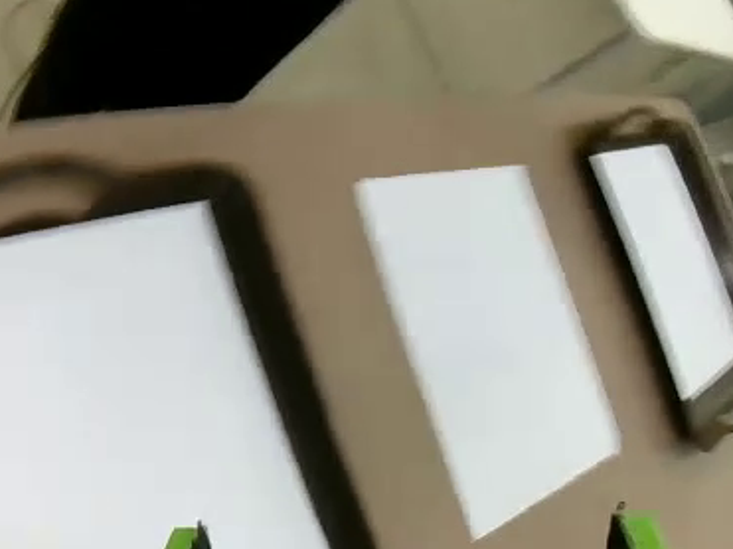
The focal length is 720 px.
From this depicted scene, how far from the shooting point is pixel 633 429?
68.2 cm

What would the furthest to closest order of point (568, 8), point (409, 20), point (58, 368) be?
point (568, 8) > point (409, 20) > point (58, 368)

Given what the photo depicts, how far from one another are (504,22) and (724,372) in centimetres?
174.8

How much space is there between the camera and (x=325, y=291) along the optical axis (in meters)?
0.52

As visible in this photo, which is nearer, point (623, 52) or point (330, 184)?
point (330, 184)

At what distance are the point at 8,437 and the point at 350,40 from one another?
1.63 m

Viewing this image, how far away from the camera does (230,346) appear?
1.486 feet

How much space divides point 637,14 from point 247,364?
905 mm

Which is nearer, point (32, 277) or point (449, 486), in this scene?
point (32, 277)

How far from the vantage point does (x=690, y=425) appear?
69.9 cm

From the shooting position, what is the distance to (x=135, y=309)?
422 mm

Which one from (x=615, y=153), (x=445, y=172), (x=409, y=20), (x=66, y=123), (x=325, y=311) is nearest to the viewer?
(x=66, y=123)

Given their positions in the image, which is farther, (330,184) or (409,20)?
(409,20)

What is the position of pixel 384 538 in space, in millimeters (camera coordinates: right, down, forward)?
(12, 185, 479)

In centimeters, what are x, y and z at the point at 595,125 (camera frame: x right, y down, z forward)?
(25.4, -16.8, 75.7)

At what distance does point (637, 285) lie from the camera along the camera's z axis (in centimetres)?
72.5

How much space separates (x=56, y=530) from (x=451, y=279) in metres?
0.37

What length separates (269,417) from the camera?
453 mm

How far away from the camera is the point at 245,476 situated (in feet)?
1.41

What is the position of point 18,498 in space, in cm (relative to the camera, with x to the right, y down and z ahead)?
(-19.1, 12.1, 34.6)

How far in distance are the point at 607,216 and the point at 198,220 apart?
0.47 meters

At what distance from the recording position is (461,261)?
60.7 cm

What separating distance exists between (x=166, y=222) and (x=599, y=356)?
0.45m
